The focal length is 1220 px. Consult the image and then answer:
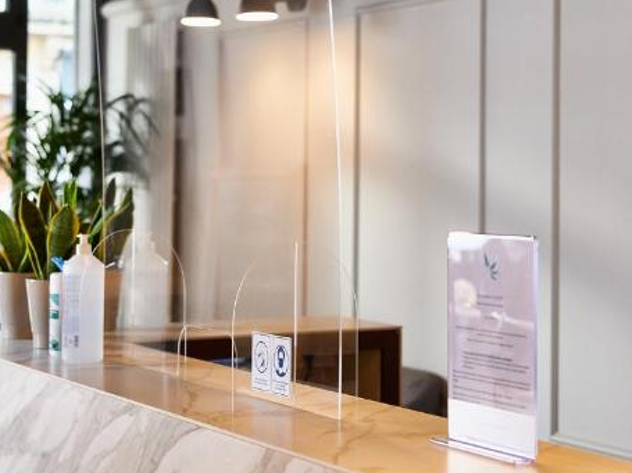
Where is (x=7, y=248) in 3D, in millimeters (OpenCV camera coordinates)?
(-716, 28, 2877)

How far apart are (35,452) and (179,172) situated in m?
0.59

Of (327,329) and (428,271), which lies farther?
(428,271)

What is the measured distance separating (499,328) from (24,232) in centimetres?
167

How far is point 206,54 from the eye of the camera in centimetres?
217

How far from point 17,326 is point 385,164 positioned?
214cm

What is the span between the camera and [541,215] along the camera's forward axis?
13.0 feet

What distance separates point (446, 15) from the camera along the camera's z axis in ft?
14.3

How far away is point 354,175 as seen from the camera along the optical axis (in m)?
4.86

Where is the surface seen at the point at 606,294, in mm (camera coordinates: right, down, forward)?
(891, 179, 3739)

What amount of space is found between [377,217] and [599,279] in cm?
121

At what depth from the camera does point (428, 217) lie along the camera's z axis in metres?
4.48

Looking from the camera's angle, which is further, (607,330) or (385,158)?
(385,158)

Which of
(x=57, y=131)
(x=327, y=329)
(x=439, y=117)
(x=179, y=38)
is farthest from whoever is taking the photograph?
(x=57, y=131)

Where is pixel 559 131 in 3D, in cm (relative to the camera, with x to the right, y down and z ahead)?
(78, -34, 389)

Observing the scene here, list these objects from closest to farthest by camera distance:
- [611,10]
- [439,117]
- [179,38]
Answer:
[179,38] → [611,10] → [439,117]

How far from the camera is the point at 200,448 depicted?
1.77m

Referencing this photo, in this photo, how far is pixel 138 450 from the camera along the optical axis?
1958 mm

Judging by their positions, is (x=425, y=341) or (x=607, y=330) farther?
(x=425, y=341)

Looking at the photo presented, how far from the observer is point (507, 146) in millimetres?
4087

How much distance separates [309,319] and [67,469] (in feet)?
1.96

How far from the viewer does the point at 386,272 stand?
15.5 feet

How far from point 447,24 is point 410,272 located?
94 cm
